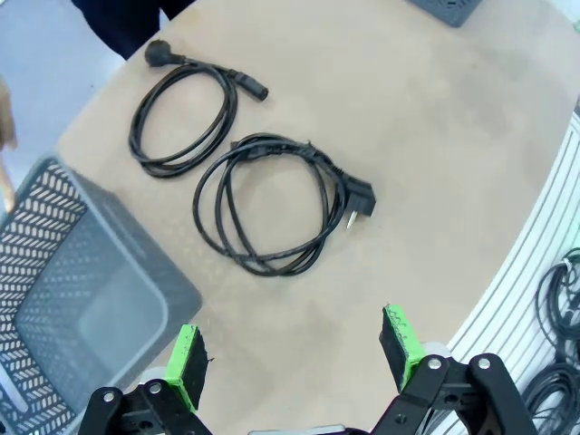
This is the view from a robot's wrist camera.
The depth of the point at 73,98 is 1.332 metres.
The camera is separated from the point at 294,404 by 0.346 metres.
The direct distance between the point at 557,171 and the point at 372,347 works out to 0.545 metres.
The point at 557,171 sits 0.511 metres from the camera.
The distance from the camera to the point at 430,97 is 0.392 metres.
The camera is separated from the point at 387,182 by 0.377 metres.
